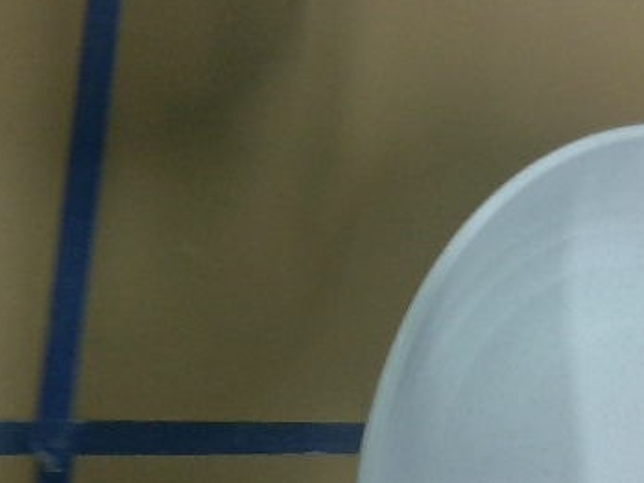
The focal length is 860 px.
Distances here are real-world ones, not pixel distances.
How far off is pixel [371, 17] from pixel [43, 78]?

It's about 11.0cm.

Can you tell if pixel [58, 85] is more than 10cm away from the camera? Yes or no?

yes

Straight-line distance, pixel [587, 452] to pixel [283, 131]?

Roughly 13.1cm in a straight line.

